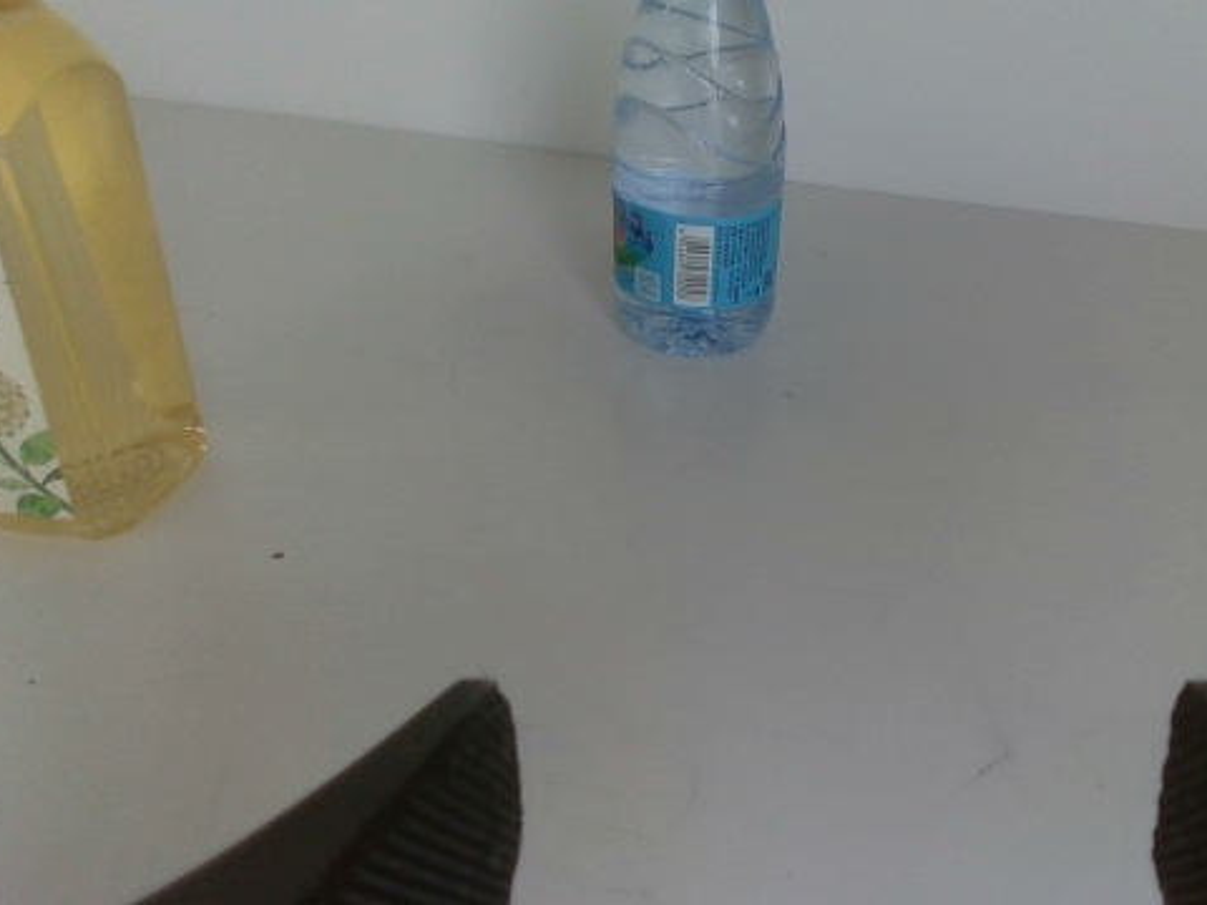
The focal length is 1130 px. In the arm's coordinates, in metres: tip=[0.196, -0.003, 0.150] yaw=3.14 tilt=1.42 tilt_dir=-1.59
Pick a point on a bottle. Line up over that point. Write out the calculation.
Bottle: pixel (700, 134)
Going straight down, the gripper lands: below the image
Error right in the image ≈ -0.035 m
Error up in the image ≈ 0.312 m
Image right, in the arm's axes = (cos(yaw), sin(yaw)) = (cos(3.14), sin(3.14)) = (-1.000, 0.002)
Image up, in the arm's axes = (-sin(yaw), cos(yaw)) = (-0.002, -1.000)
Move = error right × image right + error up × image up = -0.035 × (-1.000, 0.002) + 0.312 × (-0.002, -1.000) = (0.034, -0.312) m
New position = tip + move = (0.196, -0.003) + (0.034, -0.312) = (0.230, -0.315) m
Distance to move = √(0.034² + (-0.312)²) = 0.314 m
Already lined up (within 0.02 m)? 0.314 ≥ 0.02, so no
